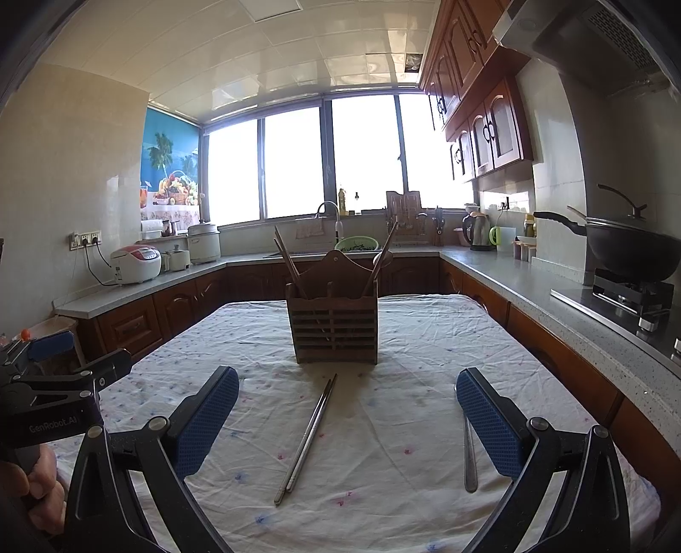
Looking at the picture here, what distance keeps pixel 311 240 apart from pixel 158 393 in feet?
6.311

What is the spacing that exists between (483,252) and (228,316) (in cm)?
135.9

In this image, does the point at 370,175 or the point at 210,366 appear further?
the point at 370,175

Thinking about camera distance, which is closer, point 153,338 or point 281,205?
point 153,338

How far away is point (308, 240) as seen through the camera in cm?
215.8

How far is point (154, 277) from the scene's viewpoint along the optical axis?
49.18 inches

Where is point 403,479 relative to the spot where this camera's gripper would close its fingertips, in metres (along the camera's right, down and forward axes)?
(0.054, 0.143, 0.071)

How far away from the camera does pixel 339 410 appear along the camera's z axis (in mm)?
315

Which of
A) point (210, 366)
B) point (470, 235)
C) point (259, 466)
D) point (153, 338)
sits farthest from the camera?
point (470, 235)

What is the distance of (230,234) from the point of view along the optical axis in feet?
7.509

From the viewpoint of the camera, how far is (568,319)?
1.217 ft

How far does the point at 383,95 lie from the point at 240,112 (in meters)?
1.455

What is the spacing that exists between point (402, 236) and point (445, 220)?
0.391 m

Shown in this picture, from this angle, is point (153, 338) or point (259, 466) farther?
point (153, 338)

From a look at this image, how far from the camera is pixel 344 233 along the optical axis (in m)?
2.094

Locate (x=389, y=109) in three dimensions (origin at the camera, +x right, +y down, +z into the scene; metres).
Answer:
(0.403, -1.707, 1.988)

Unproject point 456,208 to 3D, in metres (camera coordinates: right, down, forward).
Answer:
(0.961, -0.728, 2.049)

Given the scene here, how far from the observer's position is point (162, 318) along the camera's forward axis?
3.649 ft

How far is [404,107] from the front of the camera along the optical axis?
77.14 inches

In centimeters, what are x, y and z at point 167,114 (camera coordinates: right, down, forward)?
(-164.6, -164.3, 156.5)

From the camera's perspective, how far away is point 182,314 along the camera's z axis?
1272 millimetres

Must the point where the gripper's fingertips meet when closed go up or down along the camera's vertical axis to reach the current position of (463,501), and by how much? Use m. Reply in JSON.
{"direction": "down", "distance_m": 0.150}

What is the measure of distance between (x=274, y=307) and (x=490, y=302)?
689 mm

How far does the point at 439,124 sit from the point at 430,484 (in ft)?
7.043

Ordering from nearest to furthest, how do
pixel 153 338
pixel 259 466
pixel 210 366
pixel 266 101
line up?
pixel 259 466 < pixel 210 366 < pixel 153 338 < pixel 266 101

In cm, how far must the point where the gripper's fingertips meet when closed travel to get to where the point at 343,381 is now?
27.3

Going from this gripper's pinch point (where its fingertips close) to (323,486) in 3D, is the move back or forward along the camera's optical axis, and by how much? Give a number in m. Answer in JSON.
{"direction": "forward", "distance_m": 0.070}
